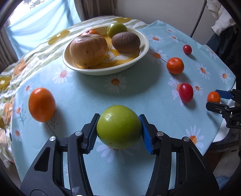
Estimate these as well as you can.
Operator: How far into the scene is pixel (55, 27), counting from the camera?
a. 15.9 inches
b. 32.9 inches
Robot: b
Operator: How far into the scene is the kiwi near (125, 42), counting from the camera?
a. 11.0 inches
b. 17.9 inches
c. 6.8 inches
Robot: c
Operator: How far into the scene is the green fruit near (116, 29), counting from the camera?
a. 4.3 inches
b. 13.2 inches
c. 7.5 inches
d. 2.4 inches
Robot: c
Operator: How far into the scene is the orange fruit near (91, 32), counting from the camera?
a. 12.8 inches
b. 7.3 inches
Robot: b
